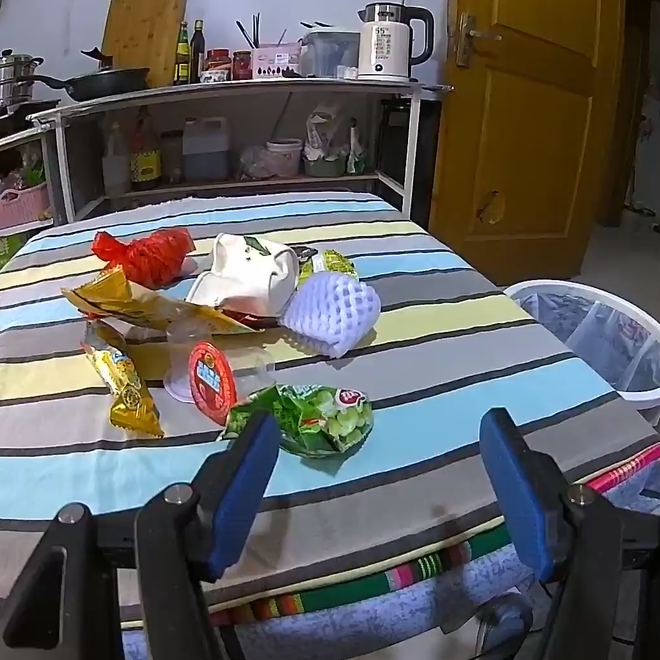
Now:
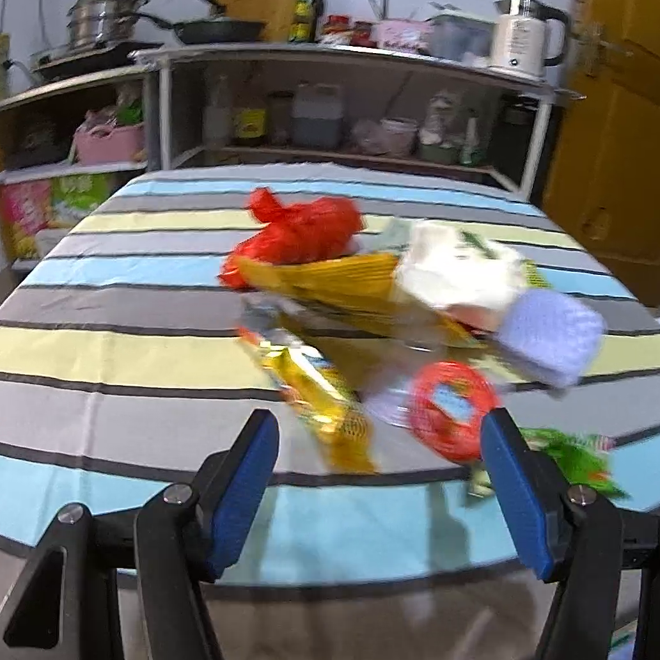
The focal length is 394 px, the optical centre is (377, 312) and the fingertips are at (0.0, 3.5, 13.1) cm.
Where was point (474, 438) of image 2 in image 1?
[224, 401]
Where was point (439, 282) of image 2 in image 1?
[232, 284]
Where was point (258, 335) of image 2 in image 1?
[93, 349]
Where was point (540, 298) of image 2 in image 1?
[316, 281]
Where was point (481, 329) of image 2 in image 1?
[254, 315]
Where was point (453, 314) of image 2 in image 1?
[226, 306]
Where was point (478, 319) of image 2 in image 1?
[250, 307]
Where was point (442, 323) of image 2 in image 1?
[202, 314]
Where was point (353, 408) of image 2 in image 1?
[145, 393]
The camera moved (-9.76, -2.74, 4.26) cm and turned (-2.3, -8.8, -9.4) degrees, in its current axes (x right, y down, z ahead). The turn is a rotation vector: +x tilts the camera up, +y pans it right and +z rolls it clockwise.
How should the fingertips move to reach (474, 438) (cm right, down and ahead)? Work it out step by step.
In image 1: (224, 401)
Lens distortion: too large to triangulate
Estimated depth ≈ 16.1 cm
Right of the camera ≈ 4.2 cm
Down from the camera ≈ 5.5 cm
From the fingertips = (right, down, depth) - fingertips = (4.2, 5.5, 16.1) - (0.0, 3.5, 13.1) = (4.2, 2.0, 3.0) cm
Between the fingers? no
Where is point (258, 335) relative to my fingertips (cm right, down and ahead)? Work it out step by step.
In image 1: (93, 349)
Lens distortion: too large to triangulate
Estimated depth ≈ 20.0 cm
Right of the camera ≈ -6.3 cm
Down from the camera ≈ 1.2 cm
From the fingertips = (right, down, depth) - fingertips = (-6.3, 1.2, 20.0) - (0.0, 3.5, 13.1) = (-6.3, -2.3, 6.9) cm
Between the fingers? no
